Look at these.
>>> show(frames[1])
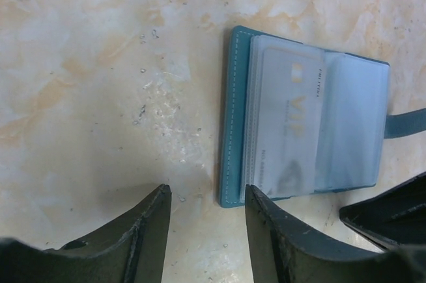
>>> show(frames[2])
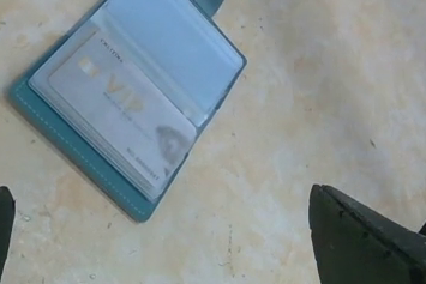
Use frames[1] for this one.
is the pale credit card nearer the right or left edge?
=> right
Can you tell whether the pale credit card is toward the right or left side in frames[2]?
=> left
